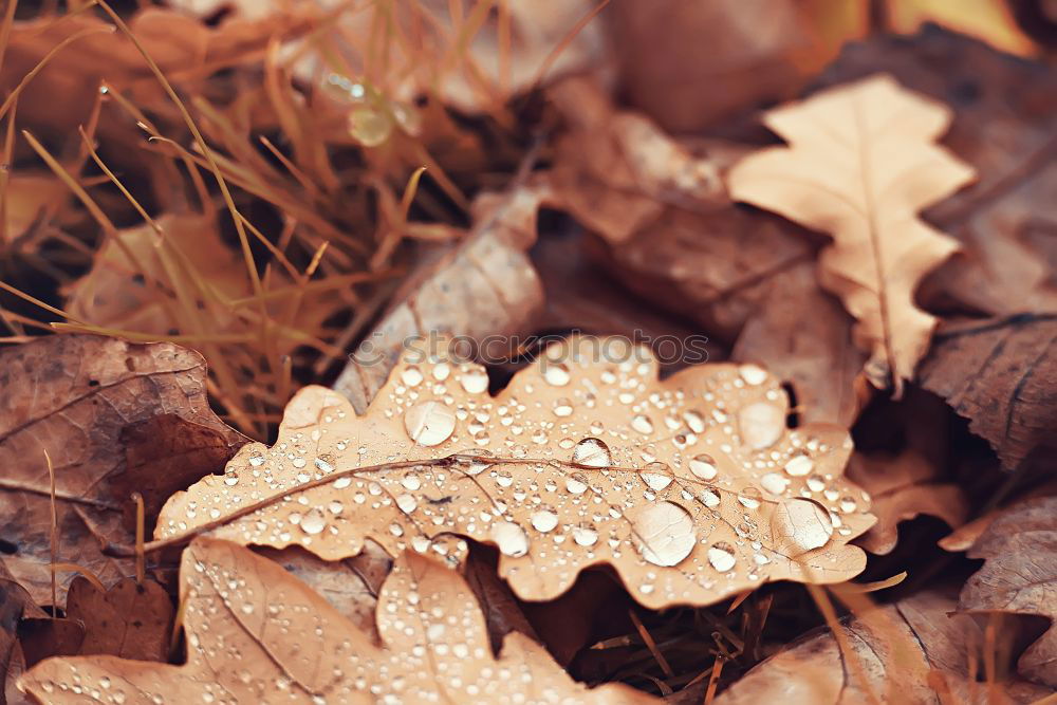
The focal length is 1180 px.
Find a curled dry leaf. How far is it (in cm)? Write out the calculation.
Position in the image: (552, 476)
Edge pixels: (177, 497), (864, 497)
Apparent span = 864 − 177 = 687 px
True span ≈ 9.4 cm
Depth = focal length × true span ÷ apparent span = 1180 × 9.4 ÷ 687 = 16.1 cm
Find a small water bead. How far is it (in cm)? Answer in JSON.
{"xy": [664, 533], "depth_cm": 15.8}
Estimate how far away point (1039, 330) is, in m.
0.180
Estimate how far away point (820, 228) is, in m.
0.201
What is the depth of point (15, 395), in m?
0.166
